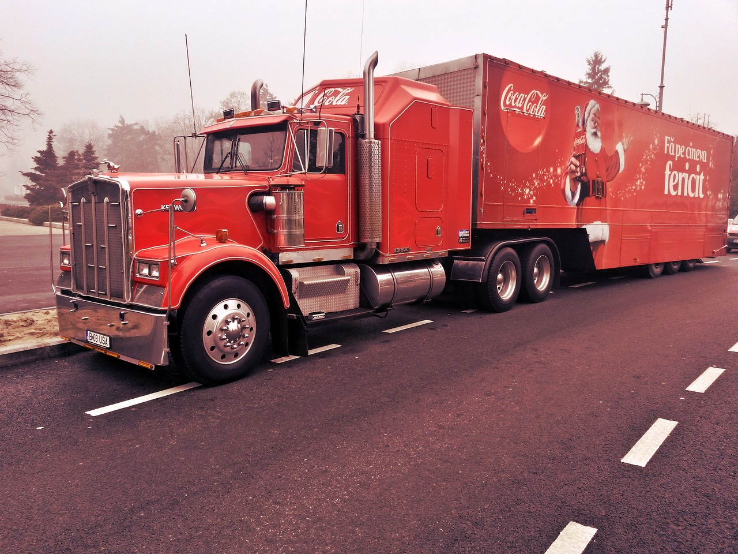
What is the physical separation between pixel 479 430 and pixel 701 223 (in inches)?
529

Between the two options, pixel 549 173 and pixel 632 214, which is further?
pixel 632 214

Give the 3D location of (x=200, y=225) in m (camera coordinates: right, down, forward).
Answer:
(-1.69, -0.51, 5.63)

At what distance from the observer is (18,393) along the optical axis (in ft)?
16.5

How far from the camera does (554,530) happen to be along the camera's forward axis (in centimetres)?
295

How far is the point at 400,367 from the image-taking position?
19.4ft

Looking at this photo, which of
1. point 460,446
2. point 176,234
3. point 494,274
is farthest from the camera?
point 494,274

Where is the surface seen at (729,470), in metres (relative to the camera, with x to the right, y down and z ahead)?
(2.34, 1.26, 3.64)

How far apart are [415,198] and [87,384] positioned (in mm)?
4485

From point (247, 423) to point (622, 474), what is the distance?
8.86 feet

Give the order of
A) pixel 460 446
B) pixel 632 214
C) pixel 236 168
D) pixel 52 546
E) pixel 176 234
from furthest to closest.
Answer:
pixel 632 214, pixel 236 168, pixel 176 234, pixel 460 446, pixel 52 546

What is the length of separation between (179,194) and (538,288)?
6.78m

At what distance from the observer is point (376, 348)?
673 cm

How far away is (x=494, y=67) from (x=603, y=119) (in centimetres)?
367

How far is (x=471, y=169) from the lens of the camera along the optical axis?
8.24 m

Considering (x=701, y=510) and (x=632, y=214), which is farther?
(x=632, y=214)

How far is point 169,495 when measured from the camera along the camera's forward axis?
10.8 ft

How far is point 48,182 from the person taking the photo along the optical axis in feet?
142

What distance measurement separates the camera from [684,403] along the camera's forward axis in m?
4.86

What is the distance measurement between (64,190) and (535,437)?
5043 mm

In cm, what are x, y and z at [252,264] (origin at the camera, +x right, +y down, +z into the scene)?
(-116, -13, 558)

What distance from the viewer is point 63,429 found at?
425 cm

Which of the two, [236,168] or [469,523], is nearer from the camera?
[469,523]
